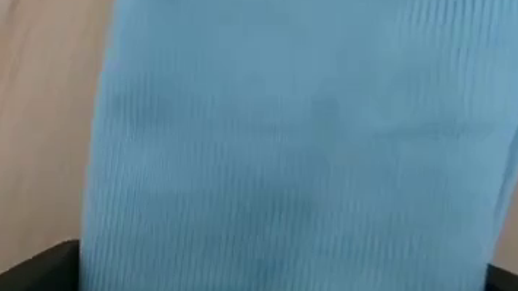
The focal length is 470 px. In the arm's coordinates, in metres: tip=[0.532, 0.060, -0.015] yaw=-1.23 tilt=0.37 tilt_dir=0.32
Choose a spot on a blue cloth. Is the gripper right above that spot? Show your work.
Blue cloth: at (312, 195)
Going straight down, the gripper lands at: (243, 276)
Error right in the image ≈ 0.012 m
Error up in the image ≈ 0.019 m
Image right, in the arm's axes = (cos(yaw), sin(yaw)) = (cos(-1.23), sin(-1.23)) = (0.334, -0.942)
Image up, in the arm's axes = (-sin(yaw), cos(yaw)) = (0.942, 0.334)
Move = error right × image right + error up × image up = 0.012 × (0.334, -0.942) + 0.019 × (0.942, 0.334) = (0.022, -0.005) m
Target = tip + move = (0.532, 0.060) + (0.022, -0.005) = (0.554, 0.055) m
Length of the move = √(0.022² + (-0.005)²) = 0.023 m
Lined up (within 0.02 m)? 0.023 ≥ 0.02, so no
